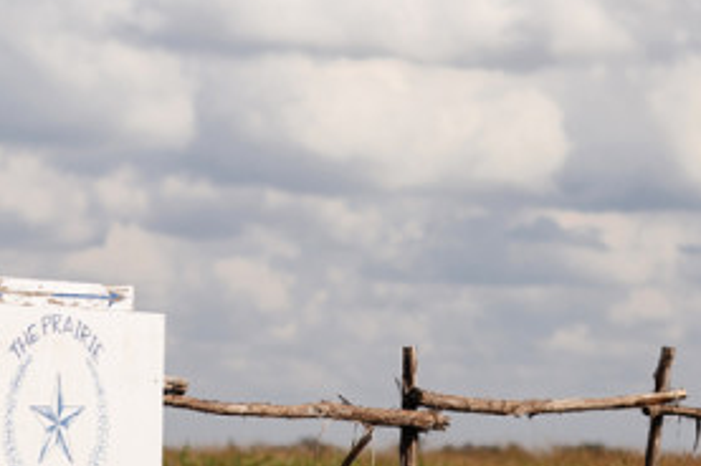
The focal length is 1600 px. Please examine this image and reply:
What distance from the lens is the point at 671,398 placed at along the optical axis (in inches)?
605

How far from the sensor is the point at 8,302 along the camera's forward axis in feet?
40.5

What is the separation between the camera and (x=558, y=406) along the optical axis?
14.8 m

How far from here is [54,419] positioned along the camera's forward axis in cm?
1256

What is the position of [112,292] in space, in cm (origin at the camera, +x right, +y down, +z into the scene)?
(-188, 47, 1297)

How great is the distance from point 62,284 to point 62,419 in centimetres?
103

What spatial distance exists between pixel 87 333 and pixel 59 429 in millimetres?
761

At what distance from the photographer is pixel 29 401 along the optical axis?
12.4 metres

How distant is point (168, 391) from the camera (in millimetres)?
13436

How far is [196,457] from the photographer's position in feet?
85.1

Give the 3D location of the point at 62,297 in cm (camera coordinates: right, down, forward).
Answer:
(-222, 49, 1265)

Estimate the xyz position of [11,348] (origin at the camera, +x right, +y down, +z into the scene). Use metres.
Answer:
(-2.52, 0.85, 12.24)

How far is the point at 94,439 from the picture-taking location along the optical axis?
505 inches

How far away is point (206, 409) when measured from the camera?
13.4 metres
